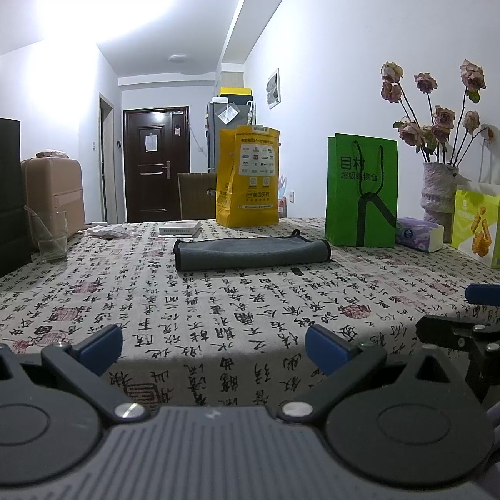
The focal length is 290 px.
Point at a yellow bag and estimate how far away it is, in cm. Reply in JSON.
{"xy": [247, 174], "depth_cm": 81.8}
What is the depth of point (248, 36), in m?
2.645
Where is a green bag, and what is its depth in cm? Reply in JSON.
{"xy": [362, 165], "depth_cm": 59.8}
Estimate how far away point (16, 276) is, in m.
0.473
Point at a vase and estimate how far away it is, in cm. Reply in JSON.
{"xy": [441, 179], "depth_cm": 63.4}
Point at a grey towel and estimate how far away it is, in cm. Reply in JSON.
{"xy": [225, 254], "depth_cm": 50.5}
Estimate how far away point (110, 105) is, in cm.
386.1
